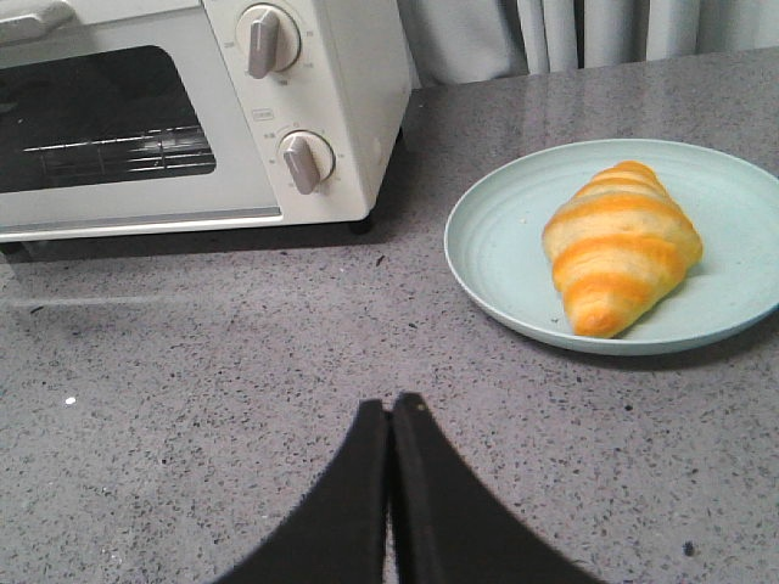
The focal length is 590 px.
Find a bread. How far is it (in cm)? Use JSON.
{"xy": [621, 243], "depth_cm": 31.1}
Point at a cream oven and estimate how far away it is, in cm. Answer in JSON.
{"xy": [201, 79], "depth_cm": 37.1}
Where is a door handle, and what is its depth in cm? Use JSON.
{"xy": [26, 21], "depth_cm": 34.1}
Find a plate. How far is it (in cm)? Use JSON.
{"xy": [496, 258], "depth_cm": 38.4}
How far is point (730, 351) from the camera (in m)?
0.297
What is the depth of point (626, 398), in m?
0.287
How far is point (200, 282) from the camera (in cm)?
43.4
